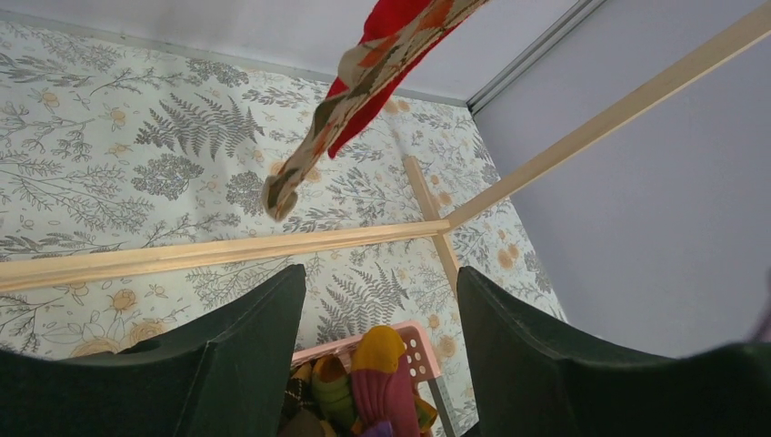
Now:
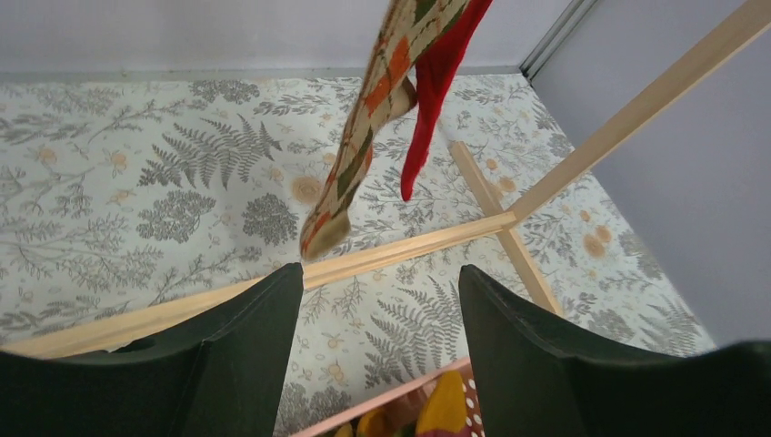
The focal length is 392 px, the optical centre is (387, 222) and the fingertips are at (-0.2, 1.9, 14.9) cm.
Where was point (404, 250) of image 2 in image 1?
[358, 237]
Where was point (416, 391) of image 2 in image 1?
[354, 342]
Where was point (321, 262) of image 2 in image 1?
[289, 235]
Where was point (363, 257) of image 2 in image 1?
[324, 237]
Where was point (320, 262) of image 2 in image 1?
[289, 235]
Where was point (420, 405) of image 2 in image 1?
[353, 349]
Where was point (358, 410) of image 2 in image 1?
[307, 353]
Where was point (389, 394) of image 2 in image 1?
[332, 344]
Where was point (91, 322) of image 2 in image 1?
[87, 255]
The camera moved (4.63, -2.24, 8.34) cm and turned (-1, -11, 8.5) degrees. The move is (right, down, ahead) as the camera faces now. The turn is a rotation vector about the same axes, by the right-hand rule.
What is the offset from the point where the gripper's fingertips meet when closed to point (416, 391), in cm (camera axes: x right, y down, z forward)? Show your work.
Match in image 1: (354, 342)
Lens distortion: small
With the camera's turn undone = (354, 342) rotated by (1, 11, -8.5) degrees = (447, 333)
Disparity in y = 333 − 391 = -58 px
Pixels from centre = 333 − 222 = 111 px
Depth = (focal length × move down − pixels from centre × move ahead) ÷ disparity = (392 × (-2.24) − 111 × 8.34) ÷ (-58) = (-878.08 − 925.74) ÷ (-58) = -1803.82 ÷ (-58) = 31.1 cm
Right of the camera = (x − centre x) × depth ÷ focal length = (416 − 387) × 31.1 ÷ 392 = 2.3 cm
Down from the camera = (y − centre y) × depth ÷ focal length = (391 − 222) × 31.1 ÷ 392 = 13.4 cm
From the fingertips = (right, down, depth) − fingertips = (2.3, 13.4, 31.1) − (-0.2, 1.9, 14.9) = (2.5, 11.5, 16.2) cm
Between the fingers? no
